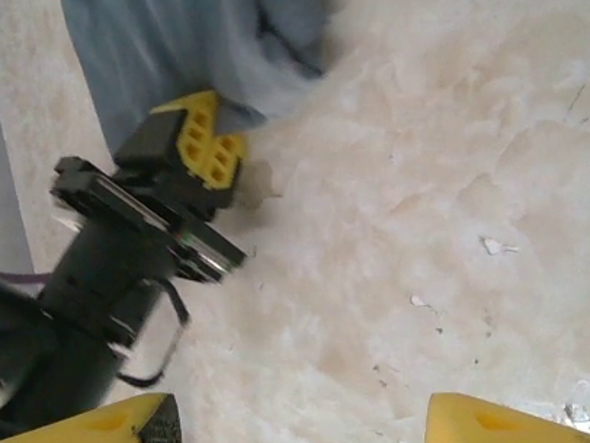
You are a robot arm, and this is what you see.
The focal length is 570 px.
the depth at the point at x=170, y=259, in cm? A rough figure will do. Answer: ~30 centimeters
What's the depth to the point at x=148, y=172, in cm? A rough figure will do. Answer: ~30 centimeters
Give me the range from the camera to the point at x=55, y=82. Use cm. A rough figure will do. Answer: ~58 centimeters
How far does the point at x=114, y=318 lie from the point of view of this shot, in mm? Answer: ~280 millimeters
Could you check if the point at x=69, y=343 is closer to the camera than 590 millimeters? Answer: Yes
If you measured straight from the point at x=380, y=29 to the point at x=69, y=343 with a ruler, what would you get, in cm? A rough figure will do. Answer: ~20 centimeters
